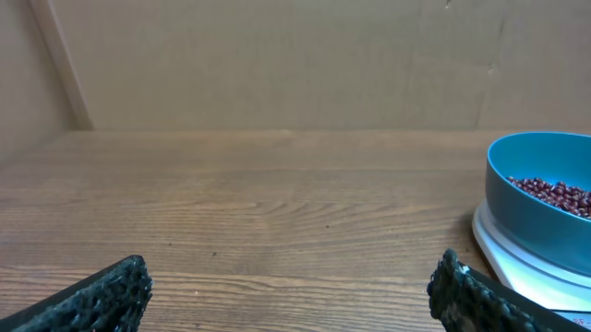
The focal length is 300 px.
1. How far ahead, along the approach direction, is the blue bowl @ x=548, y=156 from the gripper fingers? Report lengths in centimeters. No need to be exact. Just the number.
23
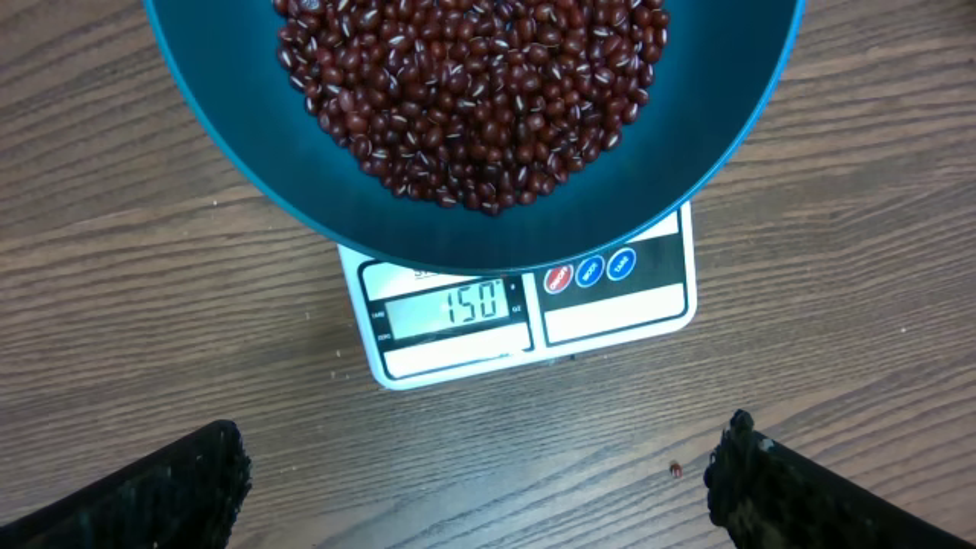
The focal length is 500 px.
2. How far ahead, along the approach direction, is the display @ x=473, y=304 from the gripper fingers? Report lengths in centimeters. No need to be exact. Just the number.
12
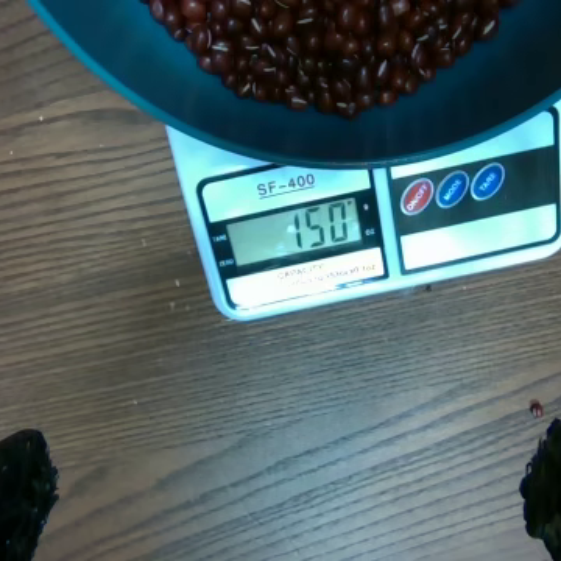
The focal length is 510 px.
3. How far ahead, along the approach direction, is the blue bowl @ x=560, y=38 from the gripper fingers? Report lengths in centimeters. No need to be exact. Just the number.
8
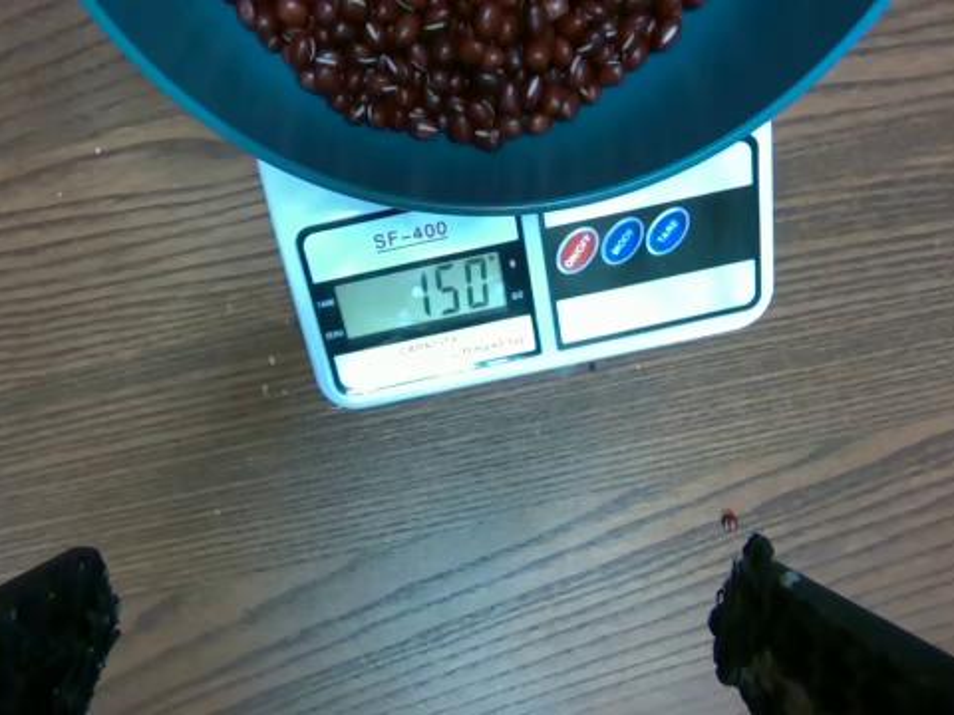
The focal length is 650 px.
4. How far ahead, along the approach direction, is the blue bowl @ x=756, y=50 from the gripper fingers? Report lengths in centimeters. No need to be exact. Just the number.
8
